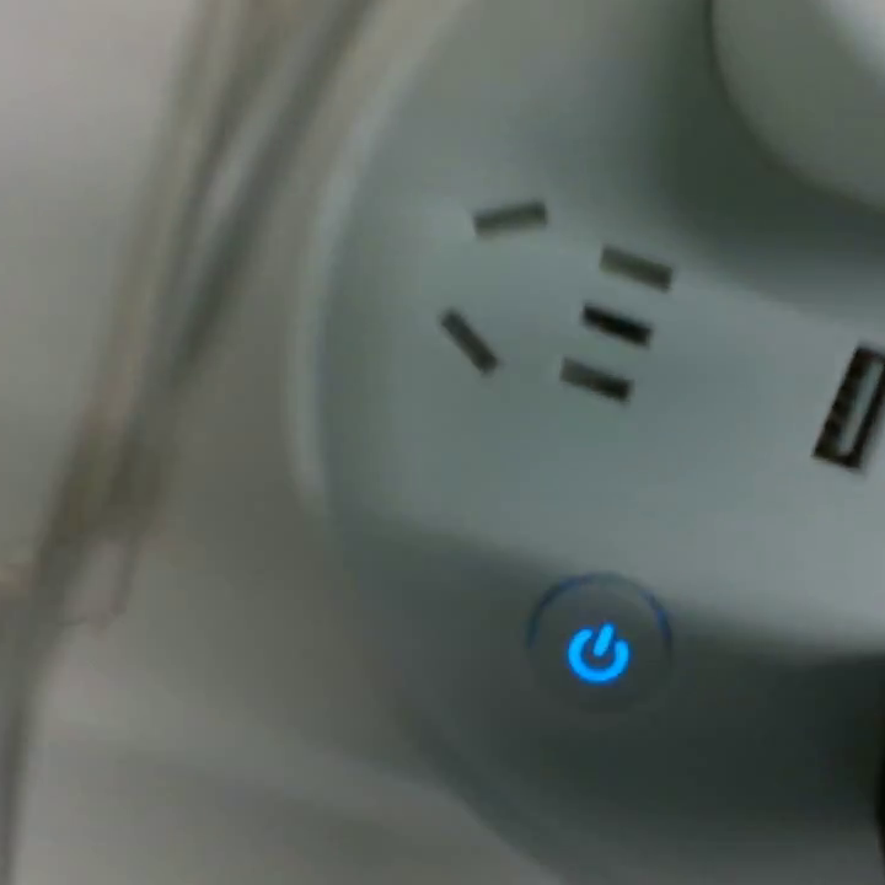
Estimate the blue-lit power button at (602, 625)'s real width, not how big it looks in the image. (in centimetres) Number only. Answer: 1.6
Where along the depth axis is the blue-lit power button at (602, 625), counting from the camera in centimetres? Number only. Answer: 12.4
